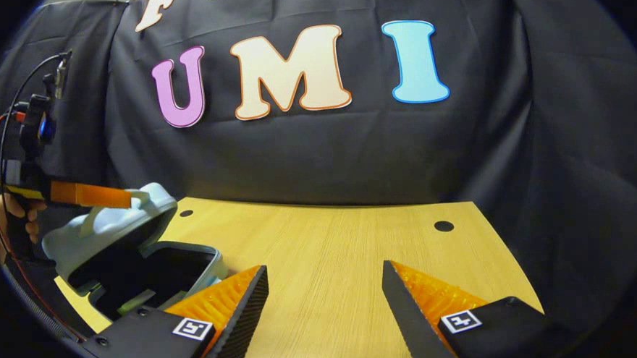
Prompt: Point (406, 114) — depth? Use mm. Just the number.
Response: 611

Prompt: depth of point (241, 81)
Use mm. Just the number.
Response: 653

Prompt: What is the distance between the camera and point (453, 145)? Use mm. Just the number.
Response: 617

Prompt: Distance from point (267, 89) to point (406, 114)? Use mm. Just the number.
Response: 428

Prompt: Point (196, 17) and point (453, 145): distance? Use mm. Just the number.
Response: 1075

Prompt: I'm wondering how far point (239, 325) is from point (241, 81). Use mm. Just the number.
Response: 745

